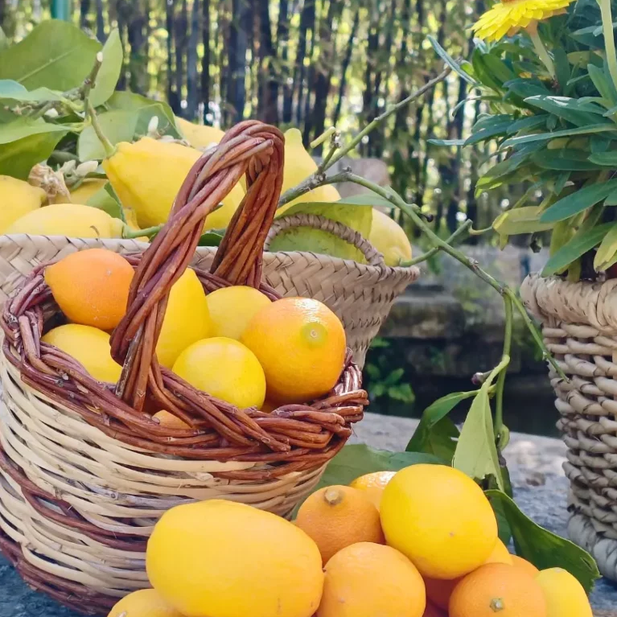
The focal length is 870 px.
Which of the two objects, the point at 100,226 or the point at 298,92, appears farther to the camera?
the point at 298,92

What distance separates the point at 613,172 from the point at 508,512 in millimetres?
322

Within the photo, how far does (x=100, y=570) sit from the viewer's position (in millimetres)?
627

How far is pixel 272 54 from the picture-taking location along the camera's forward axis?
2459mm

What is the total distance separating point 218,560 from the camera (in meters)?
0.50

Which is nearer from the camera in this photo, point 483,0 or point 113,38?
point 113,38

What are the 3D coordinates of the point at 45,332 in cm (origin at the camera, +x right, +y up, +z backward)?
(-21, -2, -69)

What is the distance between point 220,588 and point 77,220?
0.45 meters

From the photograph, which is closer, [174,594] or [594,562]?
[174,594]

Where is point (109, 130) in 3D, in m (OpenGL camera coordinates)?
(-0.24, 0.21, -1.03)

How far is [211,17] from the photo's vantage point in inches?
98.1

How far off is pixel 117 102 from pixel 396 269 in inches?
17.3

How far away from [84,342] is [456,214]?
87.9 inches

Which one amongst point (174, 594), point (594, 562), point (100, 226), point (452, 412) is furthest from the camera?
point (452, 412)

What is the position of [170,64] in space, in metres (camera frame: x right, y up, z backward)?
(-0.38, 0.67, -2.40)

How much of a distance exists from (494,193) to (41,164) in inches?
78.3

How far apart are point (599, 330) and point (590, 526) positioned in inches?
8.1

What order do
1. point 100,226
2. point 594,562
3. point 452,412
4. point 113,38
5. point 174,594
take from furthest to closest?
point 452,412 > point 113,38 > point 100,226 > point 594,562 > point 174,594

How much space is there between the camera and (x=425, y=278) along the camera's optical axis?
8.44 feet

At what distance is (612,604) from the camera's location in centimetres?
80

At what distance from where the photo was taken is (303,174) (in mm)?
998

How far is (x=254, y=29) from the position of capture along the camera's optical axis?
2.44 m

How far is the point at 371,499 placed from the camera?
64 centimetres
